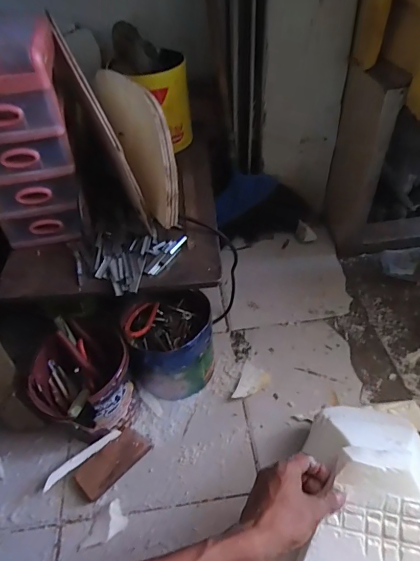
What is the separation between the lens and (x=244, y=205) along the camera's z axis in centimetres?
82.9

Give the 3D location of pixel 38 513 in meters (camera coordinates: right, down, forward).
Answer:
(-0.254, 0.344, 0.575)

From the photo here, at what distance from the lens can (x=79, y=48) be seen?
76.0cm

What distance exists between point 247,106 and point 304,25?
0.170 m

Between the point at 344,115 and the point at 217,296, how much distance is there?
46.3 cm

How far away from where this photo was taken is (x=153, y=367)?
643 millimetres

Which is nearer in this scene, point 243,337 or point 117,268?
point 117,268

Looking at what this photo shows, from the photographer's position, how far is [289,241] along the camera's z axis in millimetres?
953

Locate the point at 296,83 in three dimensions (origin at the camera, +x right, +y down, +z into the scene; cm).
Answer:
(17.4, -39.7, 78.5)

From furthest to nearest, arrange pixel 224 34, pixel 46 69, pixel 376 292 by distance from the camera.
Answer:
pixel 376 292
pixel 224 34
pixel 46 69

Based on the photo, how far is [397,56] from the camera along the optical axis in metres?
0.657

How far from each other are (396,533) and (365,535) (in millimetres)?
34

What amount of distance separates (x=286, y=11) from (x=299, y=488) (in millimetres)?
757

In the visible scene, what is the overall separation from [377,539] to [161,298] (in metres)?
0.455

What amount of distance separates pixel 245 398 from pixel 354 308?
0.311 metres

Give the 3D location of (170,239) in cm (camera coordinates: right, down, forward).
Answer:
(-6.2, -6.4, 61.1)

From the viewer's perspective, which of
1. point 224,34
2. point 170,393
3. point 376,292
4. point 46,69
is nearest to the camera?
point 46,69

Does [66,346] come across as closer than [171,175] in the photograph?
No

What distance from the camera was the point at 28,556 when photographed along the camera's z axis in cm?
53.4

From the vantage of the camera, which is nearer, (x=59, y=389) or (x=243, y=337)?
(x=59, y=389)

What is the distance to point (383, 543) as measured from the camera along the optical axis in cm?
42.6

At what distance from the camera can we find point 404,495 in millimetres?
441

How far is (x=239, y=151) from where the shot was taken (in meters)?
0.860
